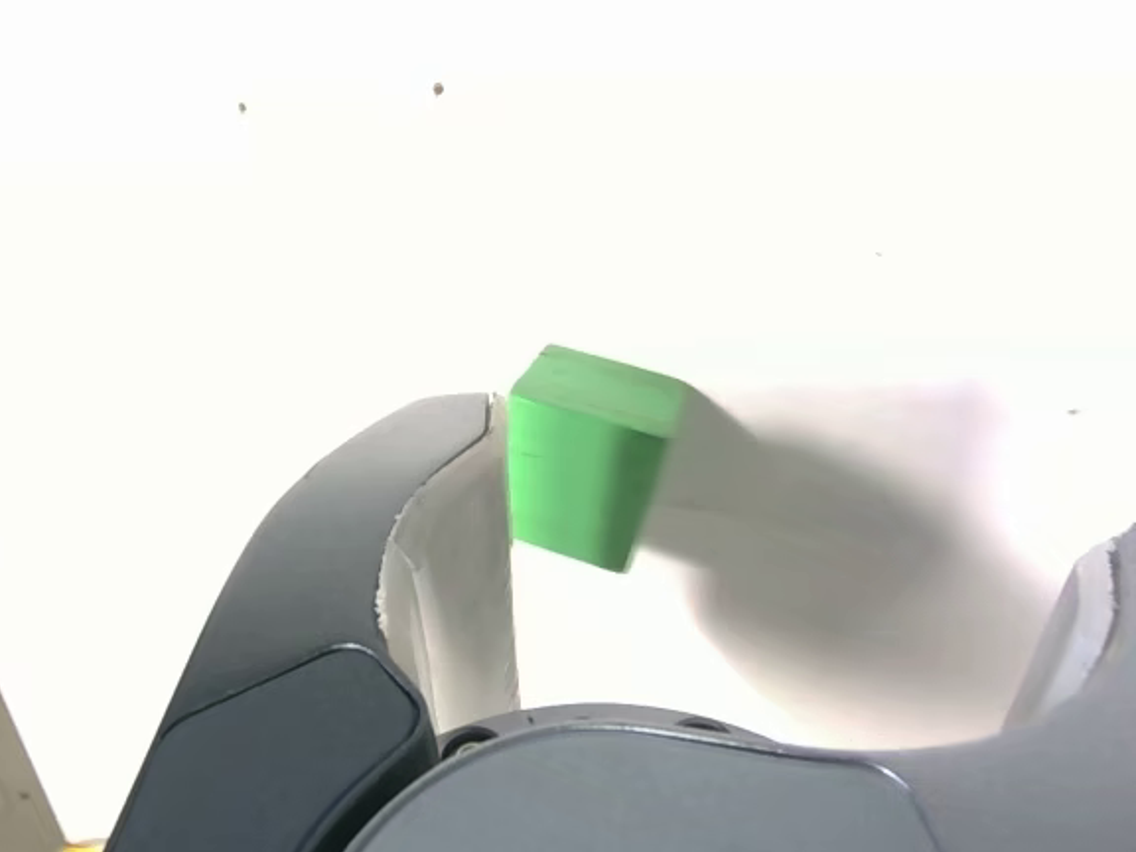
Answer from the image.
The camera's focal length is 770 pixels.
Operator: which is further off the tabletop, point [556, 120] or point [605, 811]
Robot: point [605, 811]
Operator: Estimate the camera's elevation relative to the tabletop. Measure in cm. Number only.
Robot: 19.6
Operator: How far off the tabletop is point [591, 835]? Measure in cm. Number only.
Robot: 15.9
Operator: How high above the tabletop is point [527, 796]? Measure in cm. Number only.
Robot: 15.7
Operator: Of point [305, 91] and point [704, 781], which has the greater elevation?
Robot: point [704, 781]
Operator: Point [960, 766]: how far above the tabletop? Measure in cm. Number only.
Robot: 14.7
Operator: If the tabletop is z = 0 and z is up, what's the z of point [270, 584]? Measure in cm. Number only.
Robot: 13.9
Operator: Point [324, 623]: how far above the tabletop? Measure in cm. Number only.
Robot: 14.3
